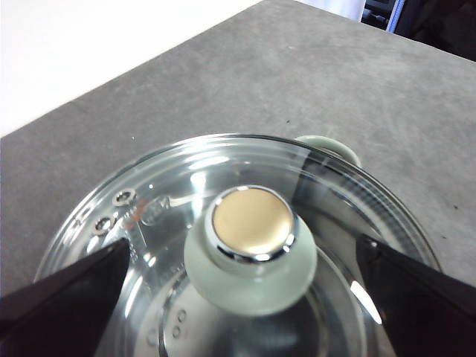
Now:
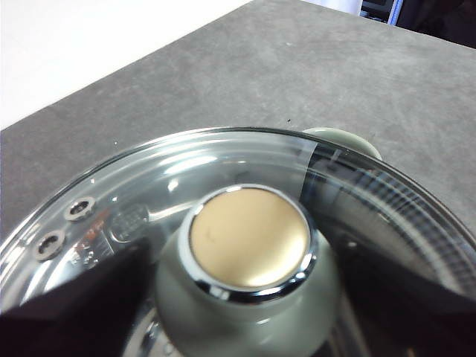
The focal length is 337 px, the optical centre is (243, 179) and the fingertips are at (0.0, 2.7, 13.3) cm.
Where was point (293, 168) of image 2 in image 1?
[289, 169]
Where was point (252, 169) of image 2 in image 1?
[256, 169]
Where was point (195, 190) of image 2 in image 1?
[209, 184]
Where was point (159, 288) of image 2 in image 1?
[189, 254]
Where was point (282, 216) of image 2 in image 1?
[275, 209]
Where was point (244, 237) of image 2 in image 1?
[249, 221]
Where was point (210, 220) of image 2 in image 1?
[227, 209]
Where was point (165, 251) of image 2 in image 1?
[193, 228]
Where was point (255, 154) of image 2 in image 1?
[258, 156]
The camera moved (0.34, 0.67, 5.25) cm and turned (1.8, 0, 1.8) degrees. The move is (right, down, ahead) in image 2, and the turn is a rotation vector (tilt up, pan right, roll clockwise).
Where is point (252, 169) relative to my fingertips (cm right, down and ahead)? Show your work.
In image 1: (256, 169)
Lens distortion: small
Without the rotation = (256, 169) rotated by (-1.8, 0, -1.8) degrees = (256, 179)
Disparity in y = 179 - 169 = 10 px
Pixels from centre = 179 - 179 = 0 px
Depth = (focal length · move down - pixels from centre · move ahead) / disparity = (337 · 0.67 - 0 · 5.25) / 10 = (225.79 - 0) / 10 = 225.79 / 10 = 22.6 cm
Right of the camera = (x - centre x) · depth / focal length = (252 - 243) · 22.6 / 337 = 0.6 cm
Down from the camera = (y - centre y) · depth / focal length = (169 - 179) · 22.6 / 337 = -0.7 cm
Offset = (right, down, depth) - fingertips = (0.6, -0.7, 22.6) - (0.0, 2.7, 13.3) = (0.6, -3.4, 9.3) cm
If I closed now, would that point be between the fingertips? no
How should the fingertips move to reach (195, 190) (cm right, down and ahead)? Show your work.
In image 1: (209, 184)
Lens distortion: small, but the shift is too small to rely on once the turn is undone
Depth ≈ 21.1 cm
Right of the camera = (x - centre x) · depth / focal length = (195 - 243) · 21.1 / 337 = -3.0 cm
Down from the camera = (y - centre y) · depth / focal length = (190 - 179) · 21.1 / 337 = 0.7 cm
Offset = (right, down, depth) - fingertips = (-3.0, 0.7, 21.1) - (0.0, 2.7, 13.3) = (-3.0, -2.0, 7.8) cm
If I closed now, would that point be between the fingertips? no
